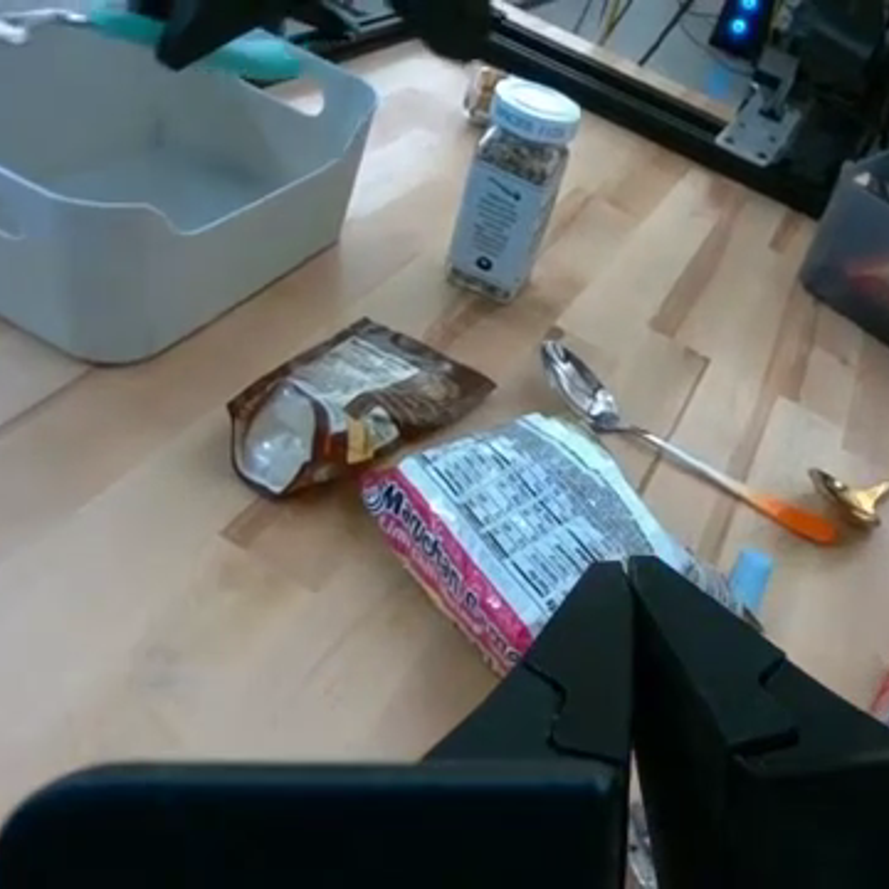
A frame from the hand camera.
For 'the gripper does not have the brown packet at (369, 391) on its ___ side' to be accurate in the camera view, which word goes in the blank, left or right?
right
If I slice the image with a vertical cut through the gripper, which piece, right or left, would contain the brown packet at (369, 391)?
left
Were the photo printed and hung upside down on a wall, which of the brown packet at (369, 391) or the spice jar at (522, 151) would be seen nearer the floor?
the spice jar
